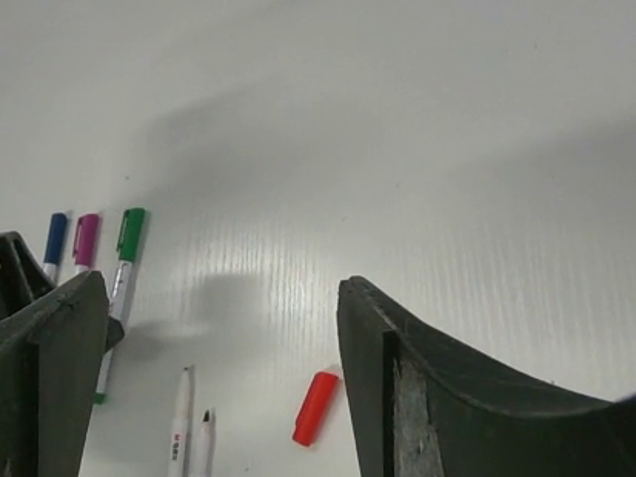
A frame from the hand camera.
(1) After a horizontal flip of the picture, would the magenta-capped pen @ (85, 240) sit further to the left or right than the red cap @ (324, 383)?
Solution: right
(2) Which side of the photo is the magenta-capped pen @ (85, 240) not on, left or right?
Solution: right
